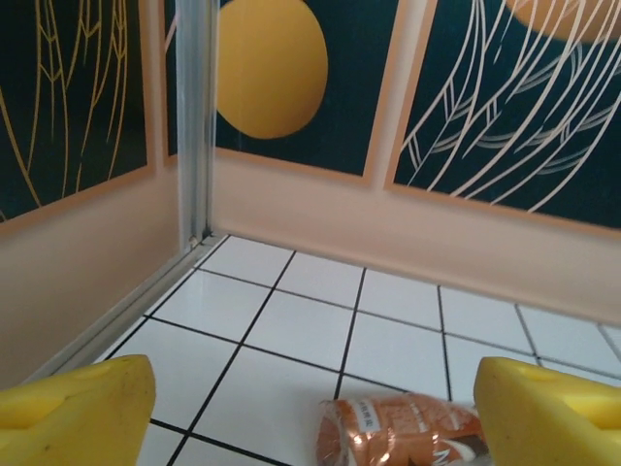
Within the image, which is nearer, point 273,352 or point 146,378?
point 146,378

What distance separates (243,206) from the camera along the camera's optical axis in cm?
58.2

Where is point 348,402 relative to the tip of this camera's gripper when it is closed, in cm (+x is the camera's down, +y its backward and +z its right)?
(7.4, -15.4, 2.5)

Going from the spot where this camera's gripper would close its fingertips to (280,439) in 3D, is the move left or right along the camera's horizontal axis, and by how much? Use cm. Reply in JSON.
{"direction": "left", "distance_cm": 2.2}

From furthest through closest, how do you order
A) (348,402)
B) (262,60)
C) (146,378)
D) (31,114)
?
(262,60), (31,114), (348,402), (146,378)

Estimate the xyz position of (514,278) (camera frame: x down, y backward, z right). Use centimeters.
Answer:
(5.9, -52.4, 28.3)

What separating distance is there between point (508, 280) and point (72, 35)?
56.9 centimetres

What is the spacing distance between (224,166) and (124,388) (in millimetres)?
507

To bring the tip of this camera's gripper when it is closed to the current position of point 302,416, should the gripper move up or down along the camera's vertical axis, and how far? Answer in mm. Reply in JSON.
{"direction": "down", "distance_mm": 111}

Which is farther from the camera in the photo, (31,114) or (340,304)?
(340,304)

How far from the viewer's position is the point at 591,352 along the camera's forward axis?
0.428 m

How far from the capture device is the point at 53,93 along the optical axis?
1.049ft

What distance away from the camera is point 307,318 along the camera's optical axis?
0.416 m

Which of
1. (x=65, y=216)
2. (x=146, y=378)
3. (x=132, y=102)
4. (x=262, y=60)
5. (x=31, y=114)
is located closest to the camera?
(x=146, y=378)

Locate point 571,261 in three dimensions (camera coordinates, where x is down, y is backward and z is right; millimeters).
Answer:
(35, -498, 343)

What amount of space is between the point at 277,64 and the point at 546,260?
0.435 meters

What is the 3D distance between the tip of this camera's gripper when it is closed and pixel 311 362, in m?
0.280

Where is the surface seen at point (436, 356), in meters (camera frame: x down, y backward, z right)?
(0.124, -0.389, 0.130)

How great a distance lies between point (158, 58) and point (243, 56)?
0.352ft

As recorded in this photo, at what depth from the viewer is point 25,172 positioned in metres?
0.309

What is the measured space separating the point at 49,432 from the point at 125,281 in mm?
430

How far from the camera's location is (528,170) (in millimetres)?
467

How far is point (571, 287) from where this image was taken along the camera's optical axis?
511 mm

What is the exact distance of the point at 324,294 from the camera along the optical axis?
0.461 m

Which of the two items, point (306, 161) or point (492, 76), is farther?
point (306, 161)

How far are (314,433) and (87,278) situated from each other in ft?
0.897

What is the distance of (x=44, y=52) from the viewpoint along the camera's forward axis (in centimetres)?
30.3
